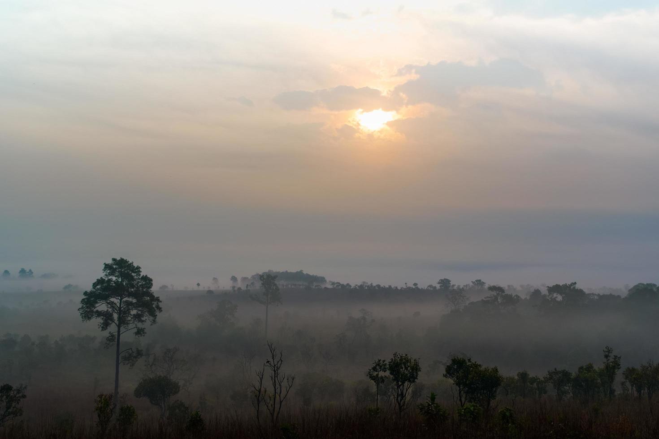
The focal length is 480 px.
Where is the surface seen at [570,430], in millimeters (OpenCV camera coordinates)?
(16780, 14688, 33688)

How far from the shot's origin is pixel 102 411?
121 ft

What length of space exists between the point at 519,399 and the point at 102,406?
5036 centimetres

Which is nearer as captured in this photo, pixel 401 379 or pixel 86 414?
pixel 401 379

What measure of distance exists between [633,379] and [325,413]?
148 ft

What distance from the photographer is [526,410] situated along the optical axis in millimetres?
41594

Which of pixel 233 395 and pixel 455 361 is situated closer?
pixel 455 361

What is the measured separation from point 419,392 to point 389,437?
42791 mm

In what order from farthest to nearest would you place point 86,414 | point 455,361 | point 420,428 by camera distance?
point 86,414
point 455,361
point 420,428

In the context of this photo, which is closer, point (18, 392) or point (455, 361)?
point (455, 361)

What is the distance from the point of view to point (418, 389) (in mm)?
74625

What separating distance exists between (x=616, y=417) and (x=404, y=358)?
20.0 m

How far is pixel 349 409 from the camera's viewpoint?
46.2 meters

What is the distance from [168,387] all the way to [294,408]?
58.3ft

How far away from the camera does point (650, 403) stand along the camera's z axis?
182 ft

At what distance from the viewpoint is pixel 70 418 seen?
2409 inches

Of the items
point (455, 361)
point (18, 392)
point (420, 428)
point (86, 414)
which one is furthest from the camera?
point (86, 414)

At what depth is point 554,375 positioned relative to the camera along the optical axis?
70.1 metres

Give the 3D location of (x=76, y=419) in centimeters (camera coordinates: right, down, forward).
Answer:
(-3214, 2548, 6144)

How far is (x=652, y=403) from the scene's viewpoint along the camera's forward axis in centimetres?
5625

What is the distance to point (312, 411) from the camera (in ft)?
134

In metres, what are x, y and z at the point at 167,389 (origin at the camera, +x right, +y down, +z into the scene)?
(-22.55, 23.74, 67.50)

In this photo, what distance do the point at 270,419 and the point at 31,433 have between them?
1864cm
